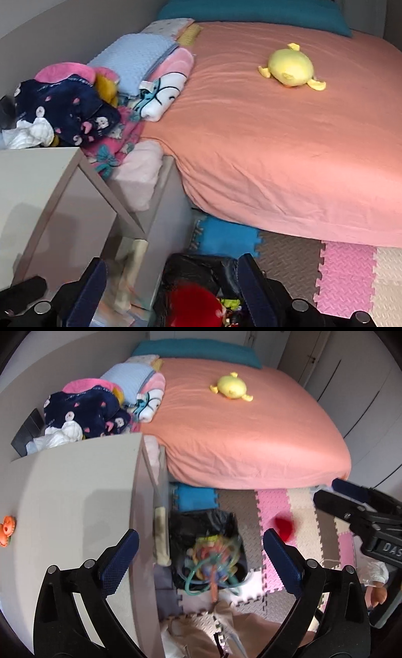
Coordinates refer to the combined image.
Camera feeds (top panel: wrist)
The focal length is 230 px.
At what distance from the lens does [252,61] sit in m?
0.99

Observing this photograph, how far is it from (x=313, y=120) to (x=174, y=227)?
0.59 metres

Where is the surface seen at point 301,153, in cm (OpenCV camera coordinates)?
(29.5, -3.7, 63.9)

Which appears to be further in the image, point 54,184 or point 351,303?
point 351,303

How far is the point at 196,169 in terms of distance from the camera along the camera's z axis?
0.73 m

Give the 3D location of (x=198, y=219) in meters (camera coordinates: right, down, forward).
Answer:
(-0.010, 0.252, 1.036)

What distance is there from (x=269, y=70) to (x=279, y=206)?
0.53 m

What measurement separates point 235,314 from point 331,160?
57.9cm

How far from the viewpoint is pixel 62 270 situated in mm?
277

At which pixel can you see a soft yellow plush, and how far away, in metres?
(290, 67), 0.772 metres

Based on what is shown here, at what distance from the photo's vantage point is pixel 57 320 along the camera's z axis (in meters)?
0.05

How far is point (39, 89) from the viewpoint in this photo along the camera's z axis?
52.9 cm

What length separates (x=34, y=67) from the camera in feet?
2.11

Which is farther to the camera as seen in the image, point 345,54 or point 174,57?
point 345,54

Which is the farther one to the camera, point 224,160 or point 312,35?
point 312,35

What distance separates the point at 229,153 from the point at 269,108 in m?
0.23

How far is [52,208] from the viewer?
264 millimetres

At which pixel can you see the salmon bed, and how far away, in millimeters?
[324, 154], 626 millimeters

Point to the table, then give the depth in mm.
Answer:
[12, 188], 288 mm

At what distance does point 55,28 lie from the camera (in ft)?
2.29

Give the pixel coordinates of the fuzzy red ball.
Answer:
(191, 310)
